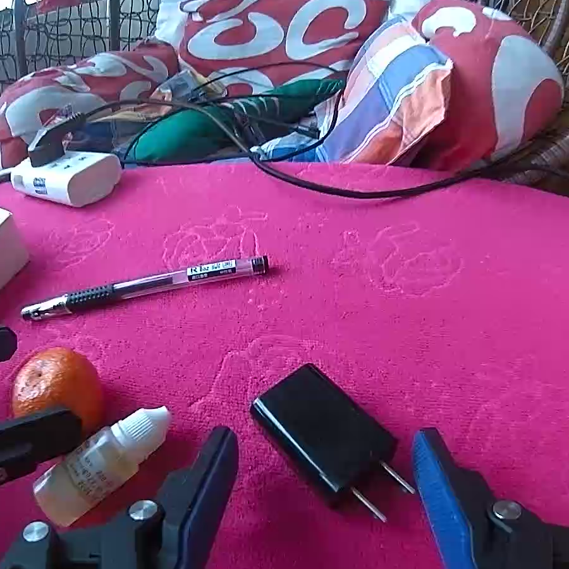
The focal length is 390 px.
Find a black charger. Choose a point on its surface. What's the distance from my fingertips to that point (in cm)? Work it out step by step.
Where the fingertips would meet: pixel (327, 439), depth ≈ 12.9 cm
Black charger: pixel (326, 433), depth ≈ 11.8 cm
Forward = object depth - fingertip depth = 11.8 - 12.9 = -1.1 cm
Right of the fingertips ≈ -0.1 cm
Down from the fingertips ≈ -0.5 cm
Distance = sqrt(forward^2 + right^2 + down^2) = sqrt((-1.1)^2 + (-0.1)^2 + (-0.5)^2) = 1.2 cm
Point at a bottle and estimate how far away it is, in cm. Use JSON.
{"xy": [102, 464], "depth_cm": 11.3}
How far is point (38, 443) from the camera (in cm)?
9.9
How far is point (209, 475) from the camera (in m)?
0.092
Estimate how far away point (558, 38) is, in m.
0.305
